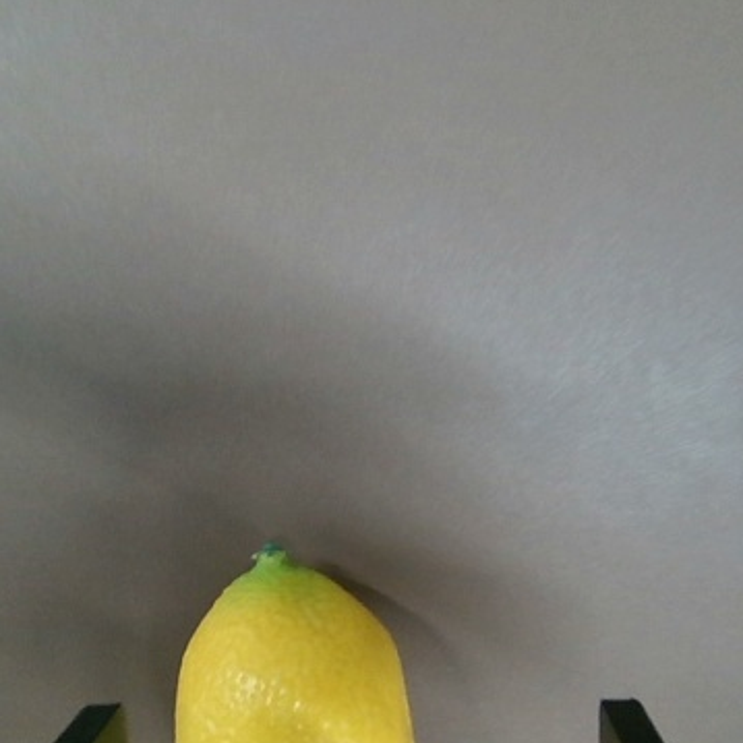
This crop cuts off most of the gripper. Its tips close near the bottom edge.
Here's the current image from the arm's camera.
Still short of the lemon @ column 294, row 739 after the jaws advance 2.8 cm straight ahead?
No
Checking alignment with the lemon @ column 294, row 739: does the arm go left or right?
Left
